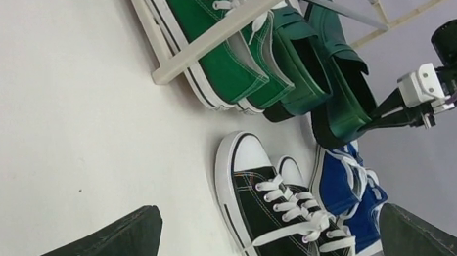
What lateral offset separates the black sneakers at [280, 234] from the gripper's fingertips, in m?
0.014 m right.
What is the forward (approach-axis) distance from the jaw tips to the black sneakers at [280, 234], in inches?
5.7 in.
